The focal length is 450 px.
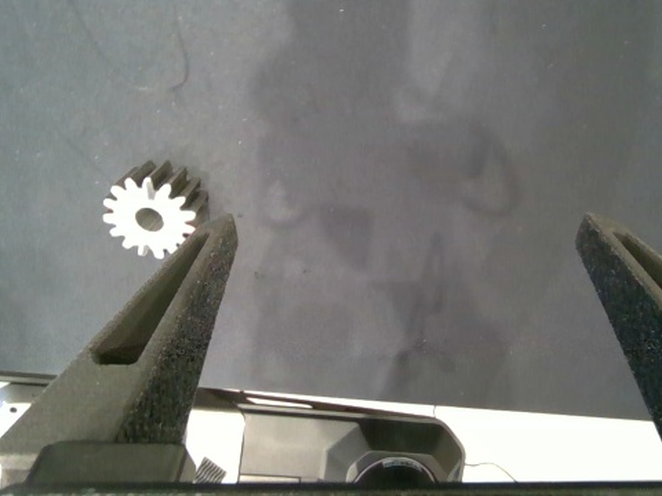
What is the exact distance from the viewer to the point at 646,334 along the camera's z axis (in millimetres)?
89

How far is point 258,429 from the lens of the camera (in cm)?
44.9

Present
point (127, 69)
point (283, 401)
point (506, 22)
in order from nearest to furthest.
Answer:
1. point (506, 22)
2. point (127, 69)
3. point (283, 401)

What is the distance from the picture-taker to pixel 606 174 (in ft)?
0.881

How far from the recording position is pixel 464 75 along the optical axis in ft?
0.799

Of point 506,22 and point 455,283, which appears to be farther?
point 455,283

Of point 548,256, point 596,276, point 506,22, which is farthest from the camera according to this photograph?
point 548,256

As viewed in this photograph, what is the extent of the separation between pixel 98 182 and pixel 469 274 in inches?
9.72

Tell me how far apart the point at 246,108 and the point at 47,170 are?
0.128 meters

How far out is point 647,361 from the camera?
0.292 feet

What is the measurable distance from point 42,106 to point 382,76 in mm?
191

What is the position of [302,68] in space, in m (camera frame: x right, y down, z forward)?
(-0.015, -0.098, 0.245)

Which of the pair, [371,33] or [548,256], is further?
[548,256]

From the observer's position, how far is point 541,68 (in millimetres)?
240

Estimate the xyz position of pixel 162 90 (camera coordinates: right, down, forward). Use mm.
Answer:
(-93, -87, 254)

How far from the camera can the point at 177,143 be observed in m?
0.269

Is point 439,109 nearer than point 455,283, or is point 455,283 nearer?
point 439,109

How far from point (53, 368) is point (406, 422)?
316 millimetres

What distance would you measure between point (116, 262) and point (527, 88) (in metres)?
0.281

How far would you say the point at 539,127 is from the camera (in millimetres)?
256

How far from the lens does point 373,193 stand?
0.921 ft

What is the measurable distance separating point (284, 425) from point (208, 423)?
0.239 feet

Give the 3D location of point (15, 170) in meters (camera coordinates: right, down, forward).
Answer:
(-0.187, -0.047, 0.281)
